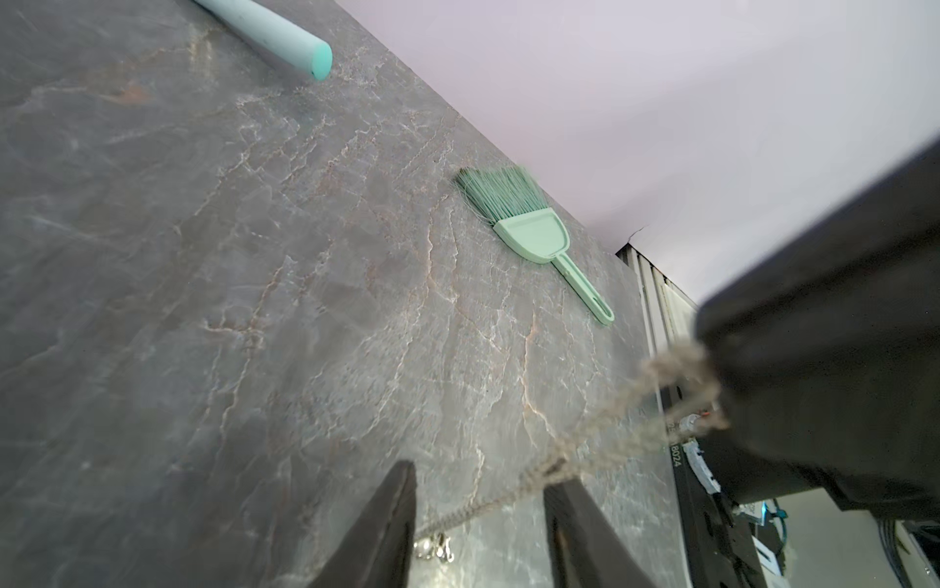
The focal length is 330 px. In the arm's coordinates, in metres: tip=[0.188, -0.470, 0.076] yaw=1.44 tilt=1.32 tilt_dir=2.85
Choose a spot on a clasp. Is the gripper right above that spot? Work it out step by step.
Clasp: pixel (433, 548)
Where the gripper would land: (474, 476)
Gap right in the image ≈ 0.017 m, after correcting for the viewing angle (in raw pixels, the point is left of the landing spot)
Gap up in the image ≈ -0.006 m
Image right, in the arm's axes = (cos(yaw), sin(yaw)) = (cos(1.44), sin(1.44)) = (0.130, 0.991)
Image up, in the arm's axes = (-sin(yaw), cos(yaw)) = (-0.991, 0.130)
Move = gap right × image right + gap up × image up = 0.017 × (0.130, 0.991) + (-0.006) × (-0.991, 0.130) = (0.008, 0.016) m
Goal = tip + move = (0.188, -0.470) + (0.008, 0.016) = (0.196, -0.454) m
Length of the move = √(0.008² + 0.016²) = 0.018 m
Lined up (within 0.02 m)? 0.018 < 0.02, so yes
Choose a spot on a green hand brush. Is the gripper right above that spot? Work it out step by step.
Green hand brush: pixel (528, 230)
Where the gripper would land: (474, 476)
Gap right in the image ≈ 0.093 m
Gap up in the image ≈ 0.245 m
Image right, in the arm's axes = (cos(yaw), sin(yaw)) = (cos(1.44), sin(1.44)) = (0.130, 0.991)
Image up, in the arm's axes = (-sin(yaw), cos(yaw)) = (-0.991, 0.130)
Move = gap right × image right + gap up × image up = 0.093 × (0.130, 0.991) + 0.245 × (-0.991, 0.130) = (-0.231, 0.124) m
Goal = tip + move = (0.188, -0.470) + (-0.231, 0.124) = (-0.043, -0.346) m
Length of the move = √((-0.231)² + 0.124²) = 0.262 m
Lined up (within 0.02 m)? 0.262 ≥ 0.02, so no
